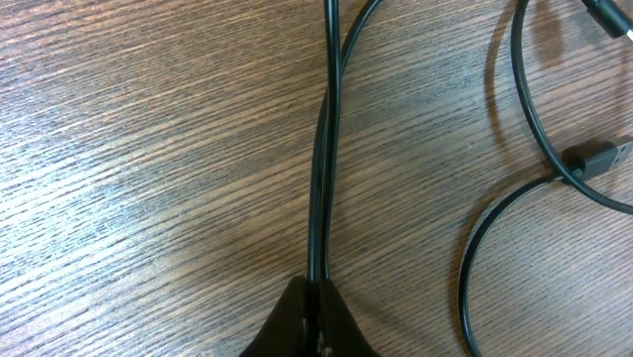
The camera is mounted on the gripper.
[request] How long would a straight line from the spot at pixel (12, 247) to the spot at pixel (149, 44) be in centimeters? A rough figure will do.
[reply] around 7 cm
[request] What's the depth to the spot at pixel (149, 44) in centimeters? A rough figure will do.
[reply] around 10 cm
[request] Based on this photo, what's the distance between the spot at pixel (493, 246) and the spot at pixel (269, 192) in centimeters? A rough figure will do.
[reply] around 9 cm
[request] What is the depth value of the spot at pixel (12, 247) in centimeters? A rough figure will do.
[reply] around 9 cm
